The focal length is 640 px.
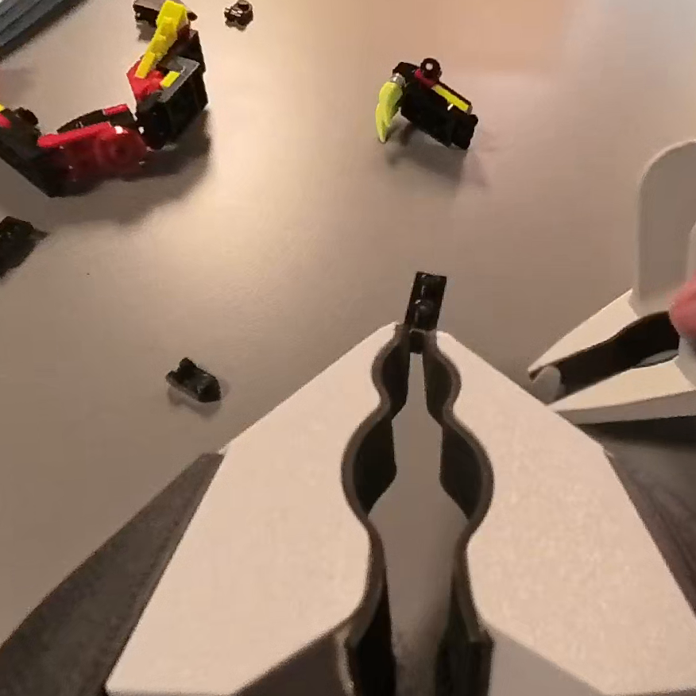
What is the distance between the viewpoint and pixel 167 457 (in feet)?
0.579

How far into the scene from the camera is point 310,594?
0.240ft

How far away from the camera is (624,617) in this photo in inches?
2.61

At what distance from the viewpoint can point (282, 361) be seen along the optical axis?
198 millimetres

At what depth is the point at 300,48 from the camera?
300 mm

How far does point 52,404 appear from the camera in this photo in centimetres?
18.4

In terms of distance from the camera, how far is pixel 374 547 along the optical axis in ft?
0.258

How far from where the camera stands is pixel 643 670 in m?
0.060
